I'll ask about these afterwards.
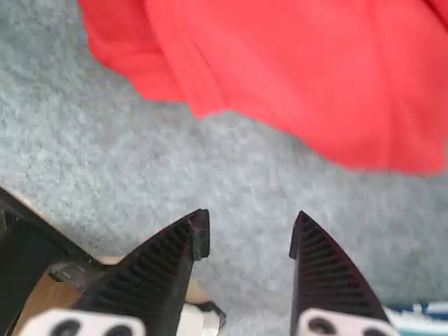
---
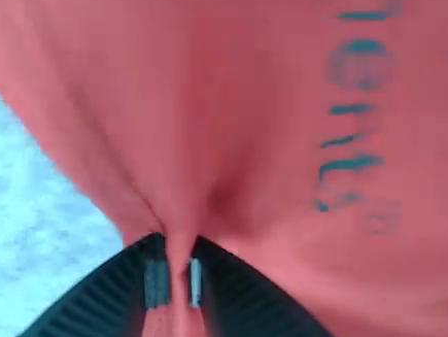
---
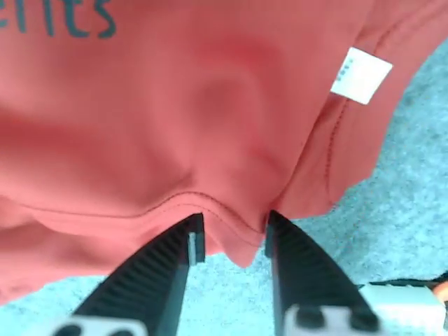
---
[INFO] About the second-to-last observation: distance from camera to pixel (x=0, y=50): 0.10 m
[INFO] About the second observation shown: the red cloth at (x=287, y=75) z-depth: 0.11 m
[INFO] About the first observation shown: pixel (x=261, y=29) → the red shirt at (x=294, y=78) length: 0.03 m
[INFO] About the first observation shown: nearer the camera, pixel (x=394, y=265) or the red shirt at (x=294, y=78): The red shirt at (x=294, y=78)
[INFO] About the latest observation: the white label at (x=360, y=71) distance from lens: 0.12 m
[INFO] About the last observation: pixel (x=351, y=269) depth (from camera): 0.19 m
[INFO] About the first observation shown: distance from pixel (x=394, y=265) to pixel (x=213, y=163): 0.15 m
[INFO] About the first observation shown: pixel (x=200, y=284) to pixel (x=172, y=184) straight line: 0.09 m
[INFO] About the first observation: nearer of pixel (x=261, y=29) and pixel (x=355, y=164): Pixel (x=261, y=29)
